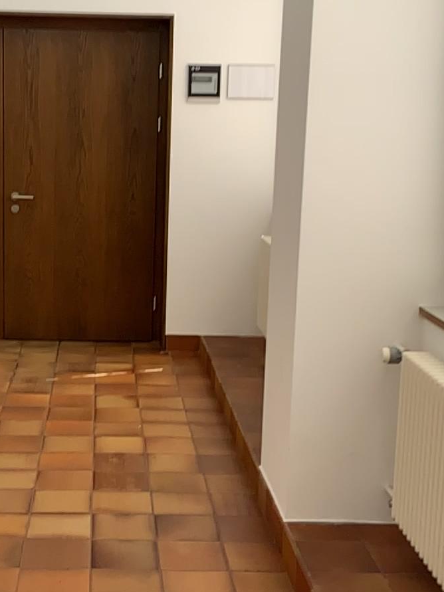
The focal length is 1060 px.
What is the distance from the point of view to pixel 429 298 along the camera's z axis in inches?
153

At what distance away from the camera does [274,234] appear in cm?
398

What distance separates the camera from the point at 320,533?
3.96 meters

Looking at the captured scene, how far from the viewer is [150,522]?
419cm

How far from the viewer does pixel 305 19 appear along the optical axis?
378cm

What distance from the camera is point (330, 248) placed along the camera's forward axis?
3848 millimetres

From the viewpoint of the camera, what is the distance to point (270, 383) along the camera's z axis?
3960 millimetres

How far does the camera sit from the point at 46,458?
15.9 ft
